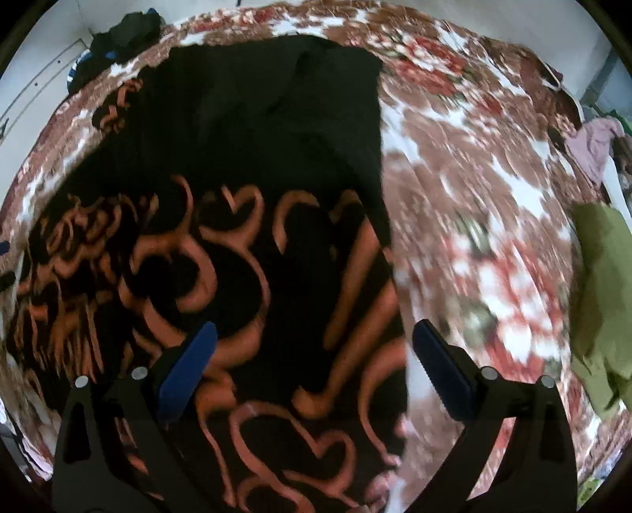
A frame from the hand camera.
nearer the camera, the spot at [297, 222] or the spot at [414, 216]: The spot at [297, 222].
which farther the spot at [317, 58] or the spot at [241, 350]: The spot at [317, 58].
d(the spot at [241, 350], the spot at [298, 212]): 105 mm.
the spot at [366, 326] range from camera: 142 mm.
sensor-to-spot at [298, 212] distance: 180 mm.
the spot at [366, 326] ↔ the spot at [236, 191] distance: 142 mm.
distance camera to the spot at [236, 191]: 187 mm.
